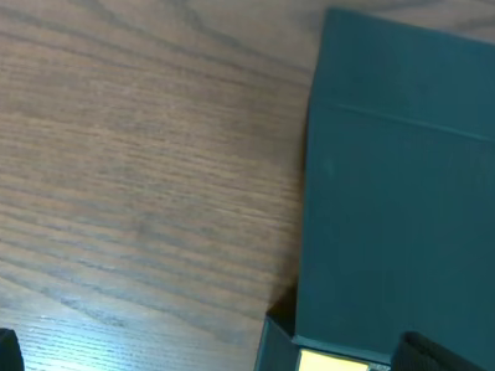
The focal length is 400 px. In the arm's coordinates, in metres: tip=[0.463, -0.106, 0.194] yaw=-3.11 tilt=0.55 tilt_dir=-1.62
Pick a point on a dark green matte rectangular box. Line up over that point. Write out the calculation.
Dark green matte rectangular box: at (449, 252)
Spot straight below the gripper: (187, 280)
Offset right in the picture ≈ 0.166 m
Offset up in the picture ≈ 0.023 m
Picture right, in the arm's axes = (cos(yaw), sin(yaw)) = (cos(-3.11), sin(-3.11)) = (-1.000, -0.032)
Picture up, in the arm's axes = (-sin(yaw), cos(yaw)) = (0.032, -1.000)
Move = offset right · picture right + offset up · picture up = 0.166 · (-1.000, -0.032) + 0.023 · (0.032, -1.000) = (-0.165, -0.028) m
Goal = tip + move = (0.463, -0.106) + (-0.165, -0.028) = (0.298, -0.134) m
Length of the move = √((-0.165)² + (-0.028)²) = 0.167 m
Lined up before moving (within 0.02 m)? 0.167 ≥ 0.02, so no
